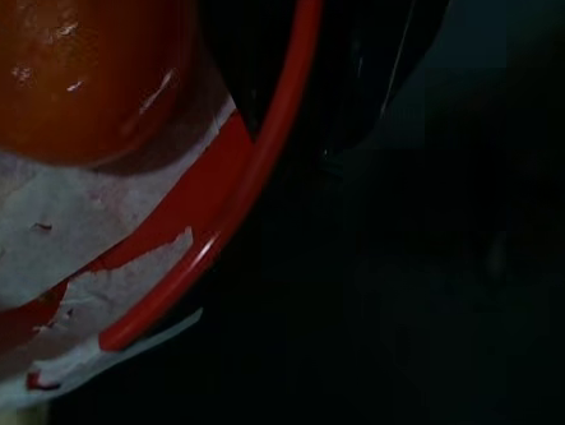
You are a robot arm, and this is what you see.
- depth at the point at column 80, row 148: 10.3 cm
- the point at column 68, row 128 camera distance: 9.8 cm
- proximity winner the point at column 292, row 42 vs the glossy orange tomato @ column 32, row 31: The point at column 292, row 42
